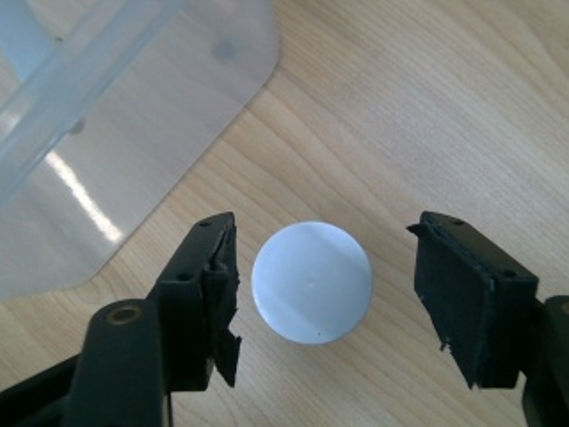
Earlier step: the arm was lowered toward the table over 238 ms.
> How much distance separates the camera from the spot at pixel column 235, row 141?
0.189 metres, roughly.
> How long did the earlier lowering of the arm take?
The lowering of the arm took 238 ms.
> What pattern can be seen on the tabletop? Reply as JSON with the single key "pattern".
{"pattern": "wood grain"}
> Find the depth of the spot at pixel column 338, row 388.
Its depth is about 0.172 metres.
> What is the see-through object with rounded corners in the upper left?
It looks like a clear, frosted plastic container.
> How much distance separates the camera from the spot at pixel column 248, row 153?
That's 0.188 metres.
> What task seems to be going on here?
The gripper seems to be lining up its open jaws to pick up the round white object between them.
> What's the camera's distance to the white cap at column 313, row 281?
Close to 0.125 metres.
